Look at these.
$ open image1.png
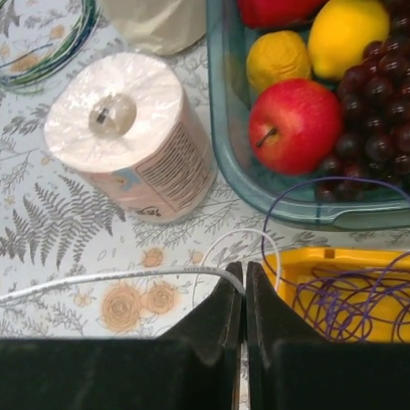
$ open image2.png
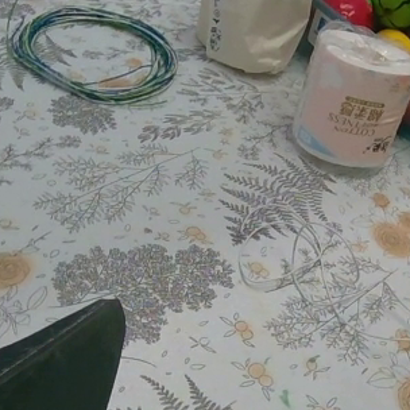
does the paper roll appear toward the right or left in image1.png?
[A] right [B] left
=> B
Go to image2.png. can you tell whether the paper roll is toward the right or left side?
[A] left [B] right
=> B
